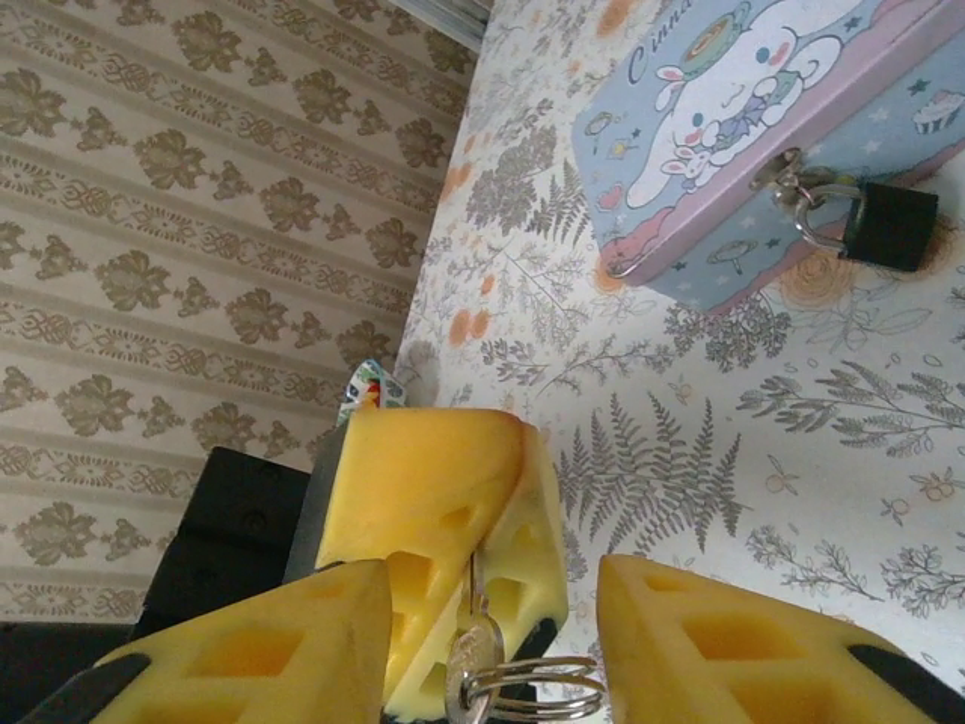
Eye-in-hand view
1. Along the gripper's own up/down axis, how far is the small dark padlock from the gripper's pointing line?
Up by 2.2cm.
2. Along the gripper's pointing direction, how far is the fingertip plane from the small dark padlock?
~16.4cm.
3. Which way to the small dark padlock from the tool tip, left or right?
Right.
